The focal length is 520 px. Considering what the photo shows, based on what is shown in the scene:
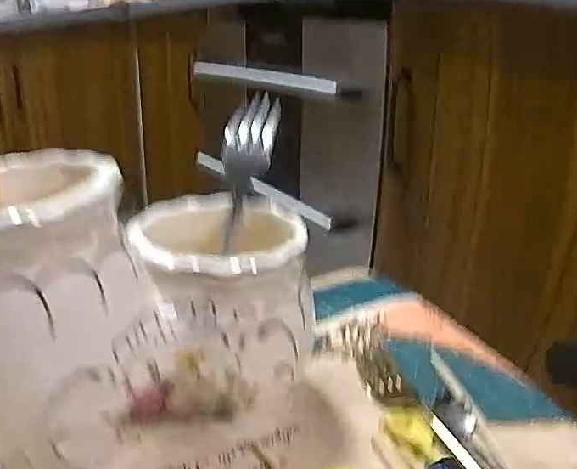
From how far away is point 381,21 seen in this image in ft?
2.210

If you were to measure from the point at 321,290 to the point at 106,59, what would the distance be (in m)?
1.332

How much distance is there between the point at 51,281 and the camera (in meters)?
0.157

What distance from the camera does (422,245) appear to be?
698 millimetres

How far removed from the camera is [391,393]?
27.6 centimetres

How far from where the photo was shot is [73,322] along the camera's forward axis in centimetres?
16.3

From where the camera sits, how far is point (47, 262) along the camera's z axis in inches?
6.14

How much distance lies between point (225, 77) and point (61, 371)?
89.1 cm

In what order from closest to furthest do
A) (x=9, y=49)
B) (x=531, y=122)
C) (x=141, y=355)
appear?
(x=141, y=355), (x=531, y=122), (x=9, y=49)

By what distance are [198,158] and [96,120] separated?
53.2 centimetres

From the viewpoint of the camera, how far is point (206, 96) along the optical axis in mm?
1159

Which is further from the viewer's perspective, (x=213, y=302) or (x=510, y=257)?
(x=510, y=257)

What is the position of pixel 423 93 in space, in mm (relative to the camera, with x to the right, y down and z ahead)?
(176, -184, 642)

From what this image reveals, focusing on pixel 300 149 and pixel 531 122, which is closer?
pixel 531 122

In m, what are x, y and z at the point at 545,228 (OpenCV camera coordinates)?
(0.282, -0.016, 0.525)

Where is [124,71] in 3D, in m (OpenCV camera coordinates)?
(-0.478, -0.510, 1.486)

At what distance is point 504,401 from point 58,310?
242 mm

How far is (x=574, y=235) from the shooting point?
1.619 feet

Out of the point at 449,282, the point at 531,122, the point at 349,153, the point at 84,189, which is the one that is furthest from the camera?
the point at 349,153

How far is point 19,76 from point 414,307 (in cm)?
137.1

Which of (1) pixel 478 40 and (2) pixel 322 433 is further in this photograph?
(1) pixel 478 40

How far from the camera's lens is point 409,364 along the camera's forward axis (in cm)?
30.2

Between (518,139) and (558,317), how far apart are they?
19.6 centimetres
